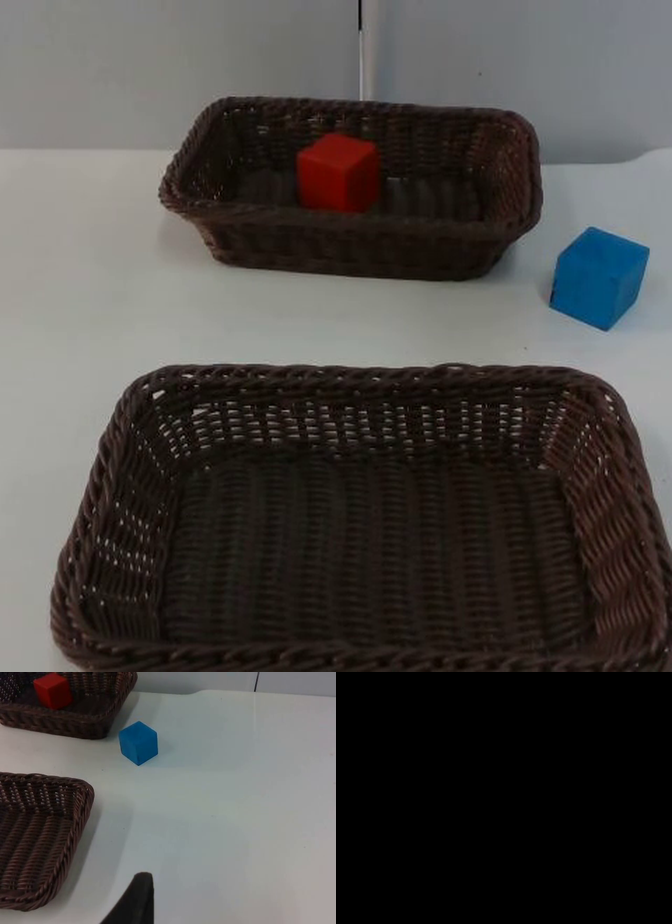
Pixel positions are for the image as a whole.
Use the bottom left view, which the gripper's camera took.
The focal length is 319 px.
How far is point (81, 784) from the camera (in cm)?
45.2
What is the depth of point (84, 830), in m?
0.481
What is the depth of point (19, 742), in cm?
62.2
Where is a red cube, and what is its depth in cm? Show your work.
Location: (53, 690)
Edges: (38, 698), (69, 684)
Apparent size = √((69 − 38)² + (698 − 684)²) = 34 px
Physical size ≈ 6.9 cm
Depth = focal length × physical size ÷ apparent size = 319 × 6.9 ÷ 34 = 64.7 cm
